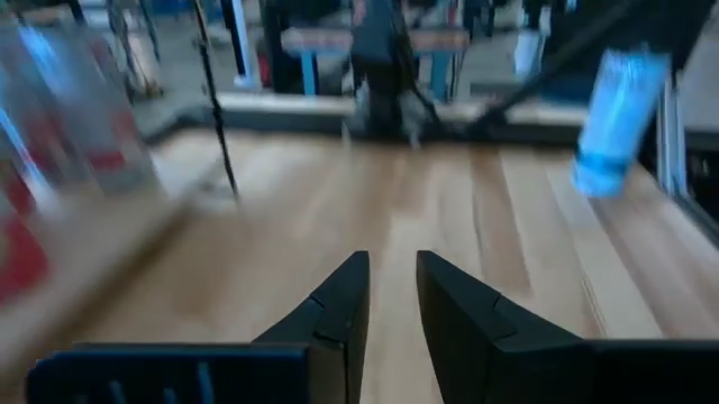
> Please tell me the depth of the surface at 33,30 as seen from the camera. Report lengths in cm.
30.0cm
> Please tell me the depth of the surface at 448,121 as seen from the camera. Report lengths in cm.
57.7cm
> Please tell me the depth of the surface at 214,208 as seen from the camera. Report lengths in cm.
43.6cm
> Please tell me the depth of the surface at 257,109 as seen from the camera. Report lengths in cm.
69.3cm
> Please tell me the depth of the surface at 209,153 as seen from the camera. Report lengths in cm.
56.9cm
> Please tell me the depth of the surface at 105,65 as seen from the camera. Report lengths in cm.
32.7cm
